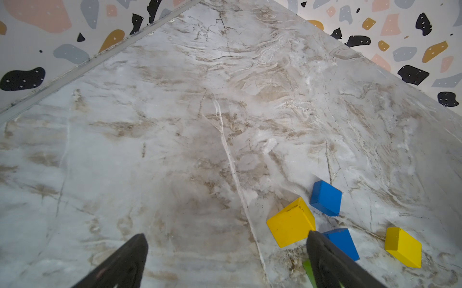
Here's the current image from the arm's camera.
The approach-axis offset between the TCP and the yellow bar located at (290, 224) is 2.4 inches.
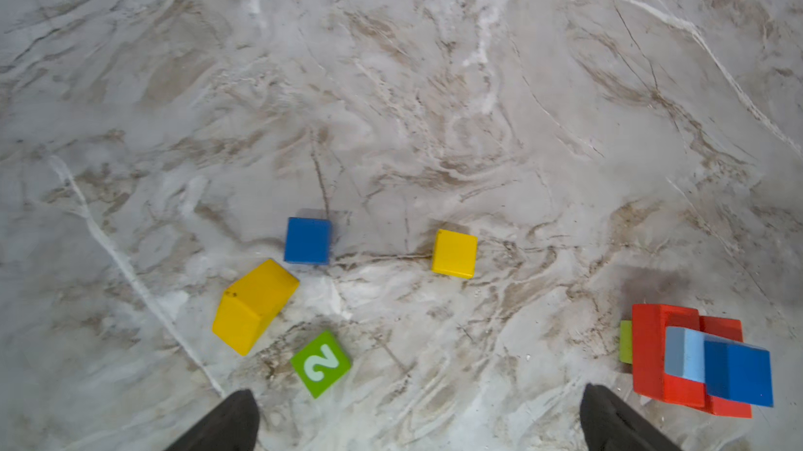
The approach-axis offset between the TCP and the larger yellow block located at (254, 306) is 4.1 inches.
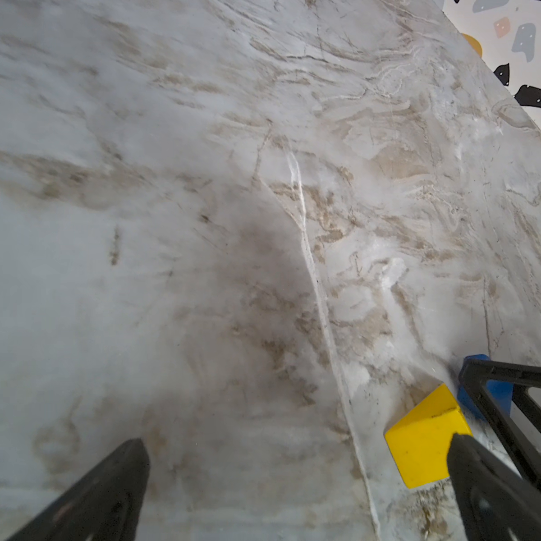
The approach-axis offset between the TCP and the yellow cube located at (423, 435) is 1.9 inches.
